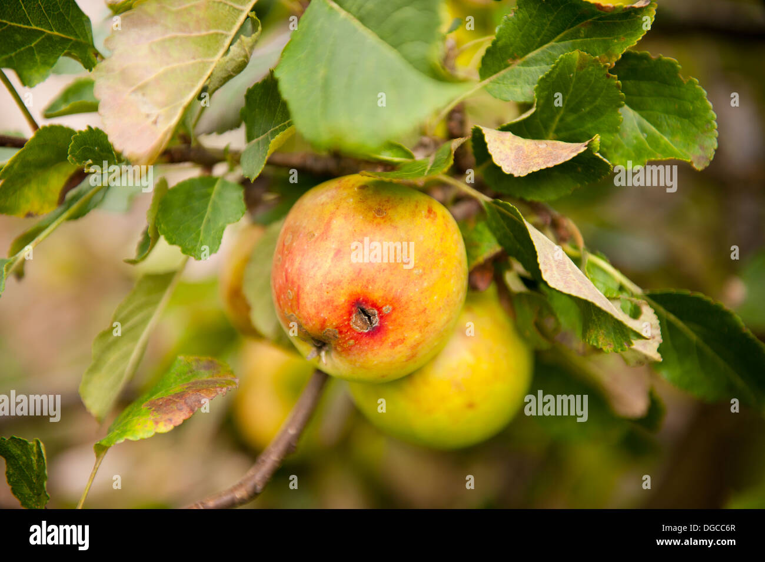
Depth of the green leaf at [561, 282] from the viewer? 23 cm
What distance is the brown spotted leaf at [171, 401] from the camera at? 25 cm
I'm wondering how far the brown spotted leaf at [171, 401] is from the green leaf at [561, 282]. 13 cm
